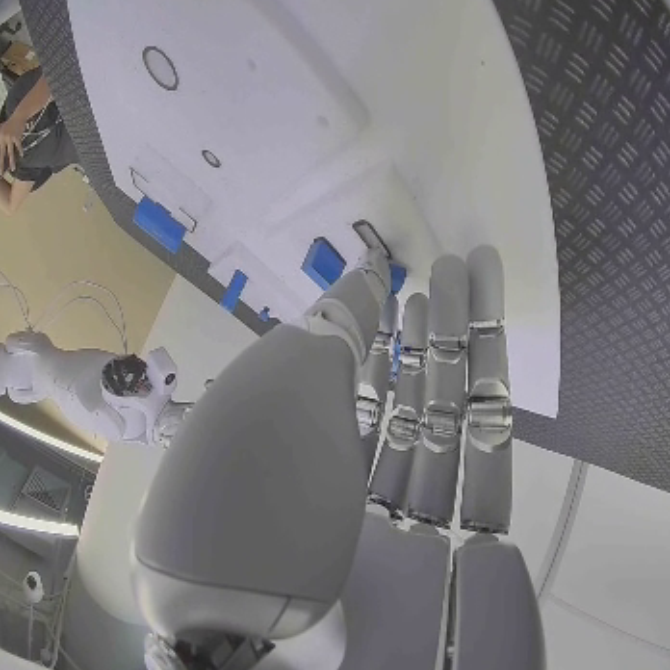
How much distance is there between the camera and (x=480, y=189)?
0.084 meters

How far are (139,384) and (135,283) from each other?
1100 mm

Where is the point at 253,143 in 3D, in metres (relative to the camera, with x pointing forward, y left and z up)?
(0.105, 0.036, 0.071)

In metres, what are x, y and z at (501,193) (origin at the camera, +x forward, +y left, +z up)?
(0.080, -0.061, 0.041)

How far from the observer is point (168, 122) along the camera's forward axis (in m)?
0.111

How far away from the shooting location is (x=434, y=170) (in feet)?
0.287

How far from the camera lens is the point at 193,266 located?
1.387 ft

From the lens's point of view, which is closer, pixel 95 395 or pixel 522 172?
pixel 522 172

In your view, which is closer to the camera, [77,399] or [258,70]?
[258,70]

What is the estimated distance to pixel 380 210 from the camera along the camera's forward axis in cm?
10.6

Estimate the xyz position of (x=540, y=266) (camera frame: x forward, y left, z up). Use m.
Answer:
(0.094, -0.089, 0.025)

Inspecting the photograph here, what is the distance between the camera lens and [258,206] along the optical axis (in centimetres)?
15.3

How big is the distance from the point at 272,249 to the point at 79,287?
4.790ft

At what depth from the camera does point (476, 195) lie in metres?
0.087

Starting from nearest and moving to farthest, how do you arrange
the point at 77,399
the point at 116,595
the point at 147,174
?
the point at 147,174 < the point at 77,399 < the point at 116,595

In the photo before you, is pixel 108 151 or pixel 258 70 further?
pixel 108 151

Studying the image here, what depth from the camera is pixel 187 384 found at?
1.128 meters

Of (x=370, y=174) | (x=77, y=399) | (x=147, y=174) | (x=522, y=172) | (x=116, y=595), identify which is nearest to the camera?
(x=522, y=172)

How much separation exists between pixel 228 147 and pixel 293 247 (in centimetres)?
7.2

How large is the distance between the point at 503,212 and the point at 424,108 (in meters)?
0.043

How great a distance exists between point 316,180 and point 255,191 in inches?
1.73

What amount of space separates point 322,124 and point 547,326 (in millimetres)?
135

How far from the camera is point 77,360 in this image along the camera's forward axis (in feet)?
0.893
